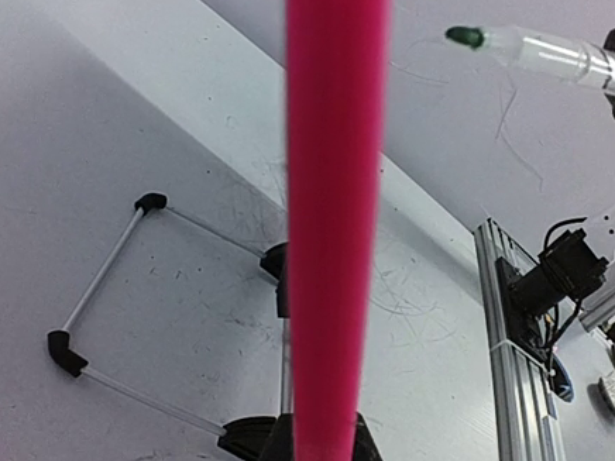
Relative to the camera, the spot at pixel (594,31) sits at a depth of 583 mm.
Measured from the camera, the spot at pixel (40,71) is 340 mm away.
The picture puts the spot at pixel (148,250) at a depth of 308 mm.
